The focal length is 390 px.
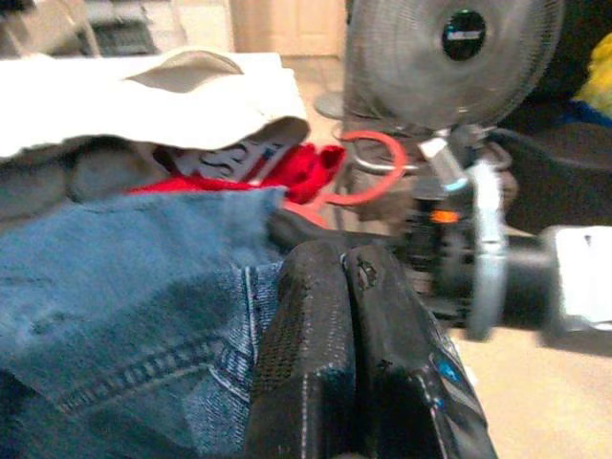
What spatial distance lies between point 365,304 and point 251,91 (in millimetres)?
371

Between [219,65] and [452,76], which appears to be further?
[452,76]

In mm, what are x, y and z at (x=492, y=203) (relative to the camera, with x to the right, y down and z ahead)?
(95, -13, 192)

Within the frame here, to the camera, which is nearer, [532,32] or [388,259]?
[388,259]

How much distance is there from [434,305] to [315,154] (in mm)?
295

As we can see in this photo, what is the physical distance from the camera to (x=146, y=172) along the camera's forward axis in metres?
0.377

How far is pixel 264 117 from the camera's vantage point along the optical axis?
0.361 m

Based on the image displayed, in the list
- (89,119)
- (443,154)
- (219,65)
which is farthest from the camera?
(219,65)

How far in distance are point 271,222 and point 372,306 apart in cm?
16.3

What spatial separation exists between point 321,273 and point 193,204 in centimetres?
19.0

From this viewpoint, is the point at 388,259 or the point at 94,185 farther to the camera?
the point at 94,185

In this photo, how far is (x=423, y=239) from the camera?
200 mm

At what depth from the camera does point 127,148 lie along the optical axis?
38.9 cm

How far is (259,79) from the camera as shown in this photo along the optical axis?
0.408 meters

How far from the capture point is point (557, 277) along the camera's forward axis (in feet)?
0.575

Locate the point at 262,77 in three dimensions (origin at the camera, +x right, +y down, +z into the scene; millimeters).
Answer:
(-46, -161, 411)

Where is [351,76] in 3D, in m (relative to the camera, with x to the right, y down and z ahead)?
(0.107, -0.353, 0.890)

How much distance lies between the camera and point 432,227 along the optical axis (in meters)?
0.200

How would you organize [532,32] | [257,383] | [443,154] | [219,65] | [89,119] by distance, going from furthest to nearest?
[532,32], [219,65], [89,119], [443,154], [257,383]

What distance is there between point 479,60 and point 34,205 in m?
0.819

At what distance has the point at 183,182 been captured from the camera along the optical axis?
350 mm

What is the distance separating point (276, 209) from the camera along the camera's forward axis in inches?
9.13

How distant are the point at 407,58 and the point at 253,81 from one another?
1.734 ft
